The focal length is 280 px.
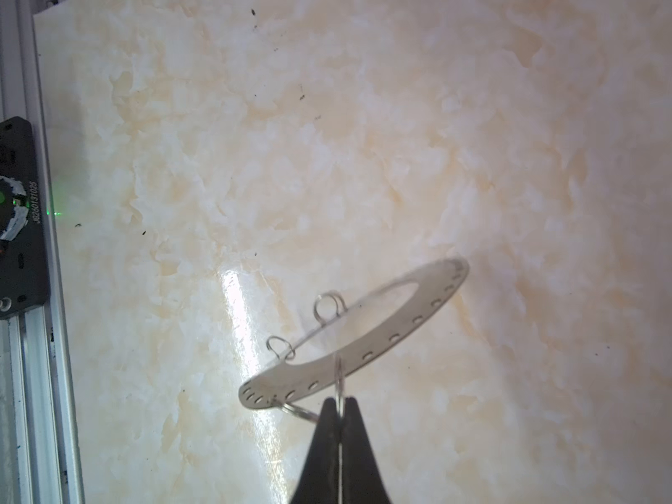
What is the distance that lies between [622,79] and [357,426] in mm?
331

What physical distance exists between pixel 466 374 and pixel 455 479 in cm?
7.1

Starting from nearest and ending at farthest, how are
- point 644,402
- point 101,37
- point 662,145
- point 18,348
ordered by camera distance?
point 644,402
point 662,145
point 18,348
point 101,37

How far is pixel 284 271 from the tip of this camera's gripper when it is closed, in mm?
166

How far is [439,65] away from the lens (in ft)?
0.843

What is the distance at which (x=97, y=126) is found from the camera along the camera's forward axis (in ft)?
1.004

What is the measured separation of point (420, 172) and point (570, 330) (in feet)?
0.530

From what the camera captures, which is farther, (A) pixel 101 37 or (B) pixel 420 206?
(A) pixel 101 37

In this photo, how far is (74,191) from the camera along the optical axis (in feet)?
0.978

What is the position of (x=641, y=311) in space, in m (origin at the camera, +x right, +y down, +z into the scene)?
(0.225, 0.041, 0.205)

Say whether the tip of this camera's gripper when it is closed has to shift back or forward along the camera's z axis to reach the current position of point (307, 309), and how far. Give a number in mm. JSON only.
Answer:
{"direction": "forward", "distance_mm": 148}

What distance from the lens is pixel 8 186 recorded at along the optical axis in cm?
28.5

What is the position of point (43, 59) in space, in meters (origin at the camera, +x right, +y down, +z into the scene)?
(-0.340, -0.210, 0.332)

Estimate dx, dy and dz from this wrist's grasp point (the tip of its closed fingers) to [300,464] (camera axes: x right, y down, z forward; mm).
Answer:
(-28, 108, 131)

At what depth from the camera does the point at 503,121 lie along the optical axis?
0.241m

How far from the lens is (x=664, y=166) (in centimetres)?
21.7

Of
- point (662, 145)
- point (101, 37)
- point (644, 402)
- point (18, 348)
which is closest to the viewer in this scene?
point (644, 402)

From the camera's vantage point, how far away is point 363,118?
0.855 ft

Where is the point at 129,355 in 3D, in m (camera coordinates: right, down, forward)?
(-0.190, 0.089, 0.262)

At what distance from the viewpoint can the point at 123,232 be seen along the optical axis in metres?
0.282

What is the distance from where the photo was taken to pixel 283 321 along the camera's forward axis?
0.802 feet

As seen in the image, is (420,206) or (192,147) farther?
(192,147)

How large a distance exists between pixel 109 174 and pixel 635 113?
482mm

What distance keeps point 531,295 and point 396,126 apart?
17.3cm

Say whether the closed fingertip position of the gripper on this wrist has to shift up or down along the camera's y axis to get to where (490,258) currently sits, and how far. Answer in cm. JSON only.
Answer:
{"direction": "up", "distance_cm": 4.6}

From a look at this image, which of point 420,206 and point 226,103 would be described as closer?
point 420,206

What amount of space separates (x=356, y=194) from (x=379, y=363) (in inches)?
5.32
